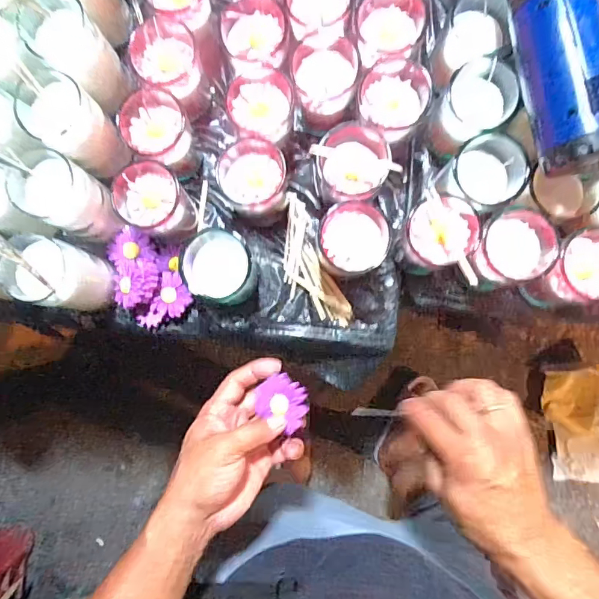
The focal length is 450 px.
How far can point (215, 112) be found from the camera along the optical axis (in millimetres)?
559

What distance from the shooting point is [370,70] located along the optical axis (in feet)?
1.56

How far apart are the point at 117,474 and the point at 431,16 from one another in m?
1.28

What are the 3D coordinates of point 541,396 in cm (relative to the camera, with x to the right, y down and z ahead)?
(62.6, 25.3, 118.9)

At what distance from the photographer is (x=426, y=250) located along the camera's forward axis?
471mm

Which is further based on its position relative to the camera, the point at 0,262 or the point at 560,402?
the point at 560,402

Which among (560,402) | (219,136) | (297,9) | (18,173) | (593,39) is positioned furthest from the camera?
(560,402)

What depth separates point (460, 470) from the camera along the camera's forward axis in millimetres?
336

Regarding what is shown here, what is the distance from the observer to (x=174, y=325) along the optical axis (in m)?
0.53

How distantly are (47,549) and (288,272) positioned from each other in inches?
46.97

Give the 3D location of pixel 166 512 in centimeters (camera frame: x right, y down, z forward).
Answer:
(-10.6, 16.9, 34.8)

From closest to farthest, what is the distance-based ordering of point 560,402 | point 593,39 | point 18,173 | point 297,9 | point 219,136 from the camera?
point 593,39, point 18,173, point 297,9, point 219,136, point 560,402

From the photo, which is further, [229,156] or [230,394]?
[229,156]

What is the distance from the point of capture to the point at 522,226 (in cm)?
46.1

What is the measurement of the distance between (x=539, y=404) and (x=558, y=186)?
0.89m

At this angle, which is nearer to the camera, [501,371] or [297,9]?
[297,9]

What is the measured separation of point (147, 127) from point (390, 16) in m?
0.28

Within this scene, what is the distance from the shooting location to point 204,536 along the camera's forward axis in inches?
14.09

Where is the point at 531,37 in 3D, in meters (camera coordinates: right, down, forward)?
(0.204, -0.230, 0.414)

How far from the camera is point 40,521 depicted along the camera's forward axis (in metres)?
1.19

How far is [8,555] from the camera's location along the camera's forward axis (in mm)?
1087

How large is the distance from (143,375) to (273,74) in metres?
1.03

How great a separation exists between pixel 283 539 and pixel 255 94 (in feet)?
1.57
